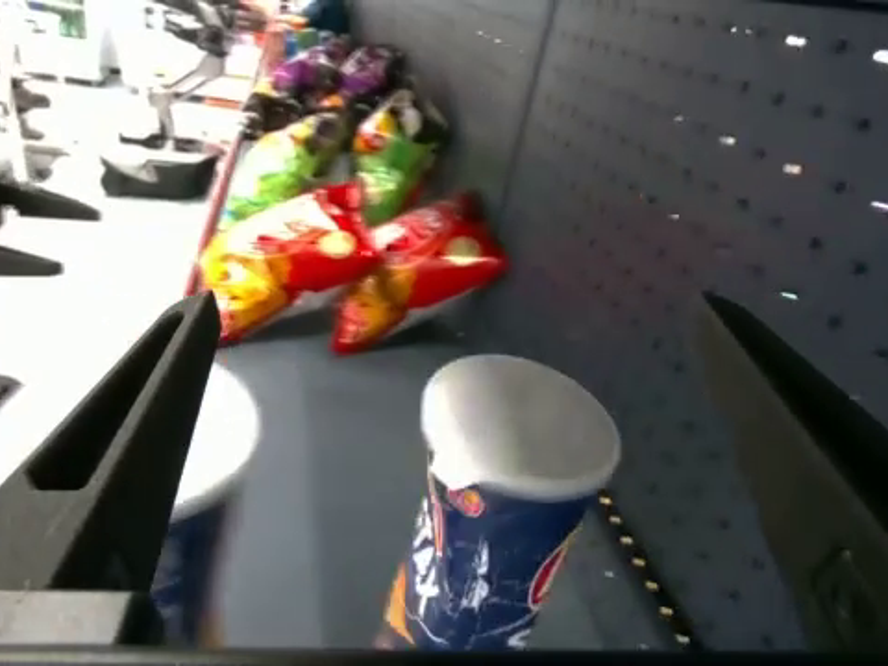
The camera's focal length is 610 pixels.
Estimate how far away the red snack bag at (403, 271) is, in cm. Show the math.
Physical size ~ 17.6 cm
Edges: (339, 305), (486, 229)
Apparent size = sqrt((486 - 339)**2 + (305 - 229)**2) = 165 px
Distance from the camera = focal length * physical size / apparent size = 610 * 17.6 / 165 = 65.1 cm
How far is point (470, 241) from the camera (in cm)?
64.3
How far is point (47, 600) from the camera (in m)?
0.062
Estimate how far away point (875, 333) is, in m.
0.255
